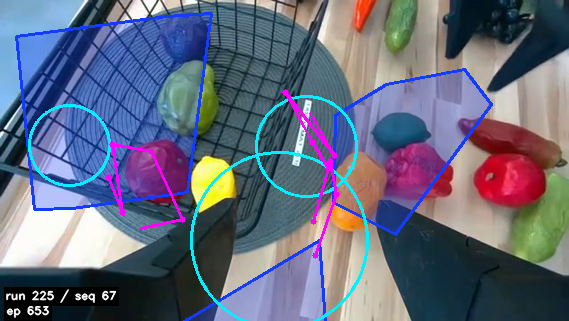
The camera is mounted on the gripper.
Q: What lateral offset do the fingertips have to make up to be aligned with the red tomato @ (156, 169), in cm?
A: Something like 14.1 centimetres left.
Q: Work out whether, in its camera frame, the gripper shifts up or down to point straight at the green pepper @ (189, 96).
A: Up in the wrist-cam view.
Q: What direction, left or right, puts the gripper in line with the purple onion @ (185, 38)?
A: Going by the photo, left.
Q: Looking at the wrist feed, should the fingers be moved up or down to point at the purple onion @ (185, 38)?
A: Move the hand up.
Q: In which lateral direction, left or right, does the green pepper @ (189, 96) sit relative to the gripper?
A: Left, no doubt.
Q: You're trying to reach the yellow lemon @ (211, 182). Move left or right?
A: Going by the photo, left.
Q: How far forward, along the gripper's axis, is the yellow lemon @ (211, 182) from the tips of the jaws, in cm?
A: The yellow lemon @ (211, 182) is 18.0 centimetres ahead.
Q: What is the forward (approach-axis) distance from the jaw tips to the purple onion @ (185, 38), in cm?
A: 28.4 centimetres or so.
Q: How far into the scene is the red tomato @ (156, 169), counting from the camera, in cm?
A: 28.8 centimetres from the camera.
